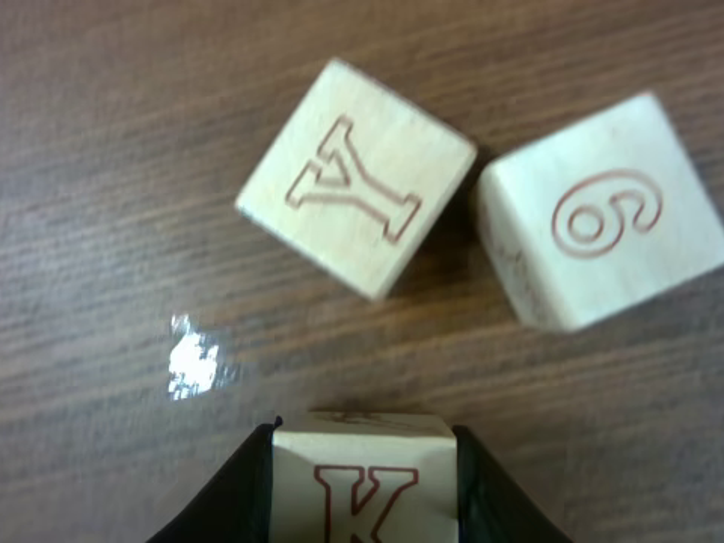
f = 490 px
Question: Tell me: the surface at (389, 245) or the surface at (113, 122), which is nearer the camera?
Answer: surface at (389, 245)

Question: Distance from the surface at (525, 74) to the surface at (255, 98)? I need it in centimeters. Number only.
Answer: 6.2

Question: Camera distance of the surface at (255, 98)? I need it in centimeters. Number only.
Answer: 11.4

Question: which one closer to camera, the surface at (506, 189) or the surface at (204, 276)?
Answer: surface at (506, 189)

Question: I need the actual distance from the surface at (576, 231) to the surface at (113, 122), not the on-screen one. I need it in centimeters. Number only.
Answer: 10.6

